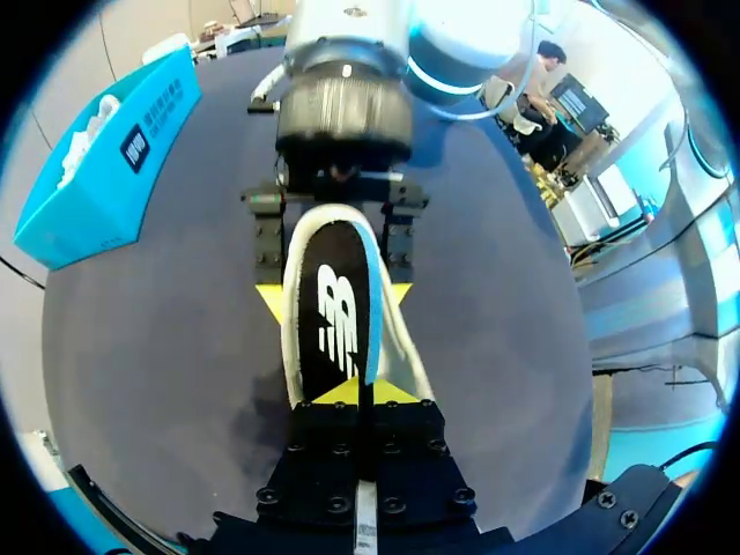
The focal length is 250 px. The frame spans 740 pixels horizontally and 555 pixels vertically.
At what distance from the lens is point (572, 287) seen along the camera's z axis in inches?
11.73

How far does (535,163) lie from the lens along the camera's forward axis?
1686mm

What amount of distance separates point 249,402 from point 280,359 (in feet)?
0.17

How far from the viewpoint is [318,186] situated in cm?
15.3

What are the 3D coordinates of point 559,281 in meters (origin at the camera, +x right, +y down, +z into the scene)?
(0.296, -0.003, 0.294)

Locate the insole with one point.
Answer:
(337, 312)

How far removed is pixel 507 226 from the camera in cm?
30.3

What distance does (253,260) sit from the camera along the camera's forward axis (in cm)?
22.7

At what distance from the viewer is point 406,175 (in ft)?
0.97

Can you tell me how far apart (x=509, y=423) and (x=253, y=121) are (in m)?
0.54

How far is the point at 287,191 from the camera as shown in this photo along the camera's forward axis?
155mm

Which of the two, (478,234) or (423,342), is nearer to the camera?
(423,342)

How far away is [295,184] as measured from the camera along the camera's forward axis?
0.15 meters

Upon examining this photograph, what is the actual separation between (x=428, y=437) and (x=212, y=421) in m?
0.21

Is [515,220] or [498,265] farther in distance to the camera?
[515,220]

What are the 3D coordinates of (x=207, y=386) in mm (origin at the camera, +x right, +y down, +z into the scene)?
(-151, 98, 180)

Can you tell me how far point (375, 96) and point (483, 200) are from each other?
279mm

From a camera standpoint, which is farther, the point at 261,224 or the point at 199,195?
the point at 199,195
